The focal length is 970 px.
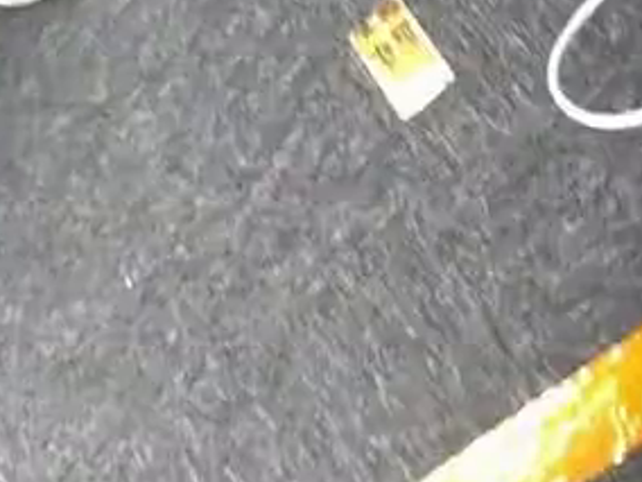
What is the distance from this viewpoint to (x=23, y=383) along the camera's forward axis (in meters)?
0.63

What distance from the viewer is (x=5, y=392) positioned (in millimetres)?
640

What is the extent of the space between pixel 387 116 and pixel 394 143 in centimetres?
1.5

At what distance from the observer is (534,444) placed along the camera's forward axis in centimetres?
46.1

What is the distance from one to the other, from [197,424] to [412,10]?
0.850 ft

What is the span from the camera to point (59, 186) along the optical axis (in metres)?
0.62

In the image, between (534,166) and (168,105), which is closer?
(534,166)

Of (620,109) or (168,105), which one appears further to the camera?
(168,105)

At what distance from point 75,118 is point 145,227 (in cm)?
9.2

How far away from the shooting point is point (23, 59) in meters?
0.64

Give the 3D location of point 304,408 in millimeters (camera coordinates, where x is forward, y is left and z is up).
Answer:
(525, 9, -87)

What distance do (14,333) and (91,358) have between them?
0.220ft

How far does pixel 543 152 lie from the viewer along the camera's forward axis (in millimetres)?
455

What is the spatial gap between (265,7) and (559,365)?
0.819 feet

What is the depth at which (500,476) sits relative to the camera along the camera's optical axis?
469mm

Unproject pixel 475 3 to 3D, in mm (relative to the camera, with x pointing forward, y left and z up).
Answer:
(470, -77, 118)

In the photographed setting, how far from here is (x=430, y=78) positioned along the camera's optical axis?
48.4 cm

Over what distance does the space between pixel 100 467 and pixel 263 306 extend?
15.3 centimetres

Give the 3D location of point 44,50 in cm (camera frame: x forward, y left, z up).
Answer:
(63.2, 18.3, 12.6)

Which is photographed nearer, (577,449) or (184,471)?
(577,449)

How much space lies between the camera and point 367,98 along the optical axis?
0.50 meters
